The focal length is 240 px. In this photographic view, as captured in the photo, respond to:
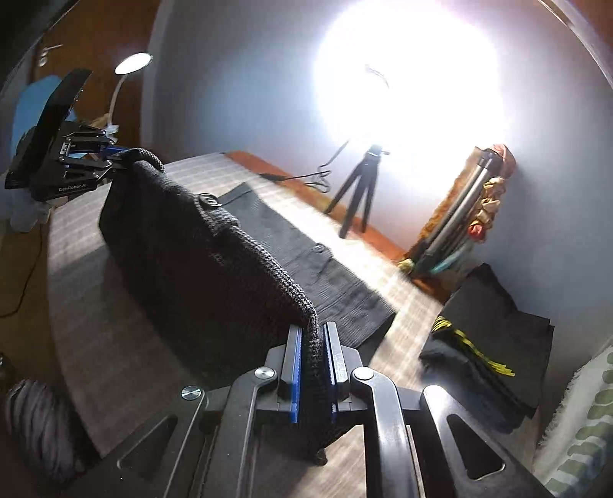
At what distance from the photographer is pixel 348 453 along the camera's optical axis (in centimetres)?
19.2

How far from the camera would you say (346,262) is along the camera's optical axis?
416mm

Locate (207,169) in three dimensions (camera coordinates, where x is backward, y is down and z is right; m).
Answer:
(-0.528, -0.248, -0.261)

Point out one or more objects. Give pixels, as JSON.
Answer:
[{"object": "striped pillow", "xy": [582, 433]}]

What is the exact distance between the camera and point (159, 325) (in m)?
0.218

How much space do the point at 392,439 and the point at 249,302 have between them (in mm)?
101

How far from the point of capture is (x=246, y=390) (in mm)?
65

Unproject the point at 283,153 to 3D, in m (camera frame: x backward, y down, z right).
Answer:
(-0.585, -0.306, -0.068)

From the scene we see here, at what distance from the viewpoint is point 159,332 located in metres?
0.225

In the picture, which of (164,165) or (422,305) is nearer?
(422,305)

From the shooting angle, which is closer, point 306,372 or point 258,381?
point 258,381

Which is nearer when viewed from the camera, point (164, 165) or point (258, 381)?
point (258, 381)

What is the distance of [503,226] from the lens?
0.338m

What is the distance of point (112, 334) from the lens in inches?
7.71

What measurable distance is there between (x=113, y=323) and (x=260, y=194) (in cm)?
39.4

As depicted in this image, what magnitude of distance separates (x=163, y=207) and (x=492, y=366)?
1.358ft

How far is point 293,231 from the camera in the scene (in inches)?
15.65

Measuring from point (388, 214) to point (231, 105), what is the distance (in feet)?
2.070
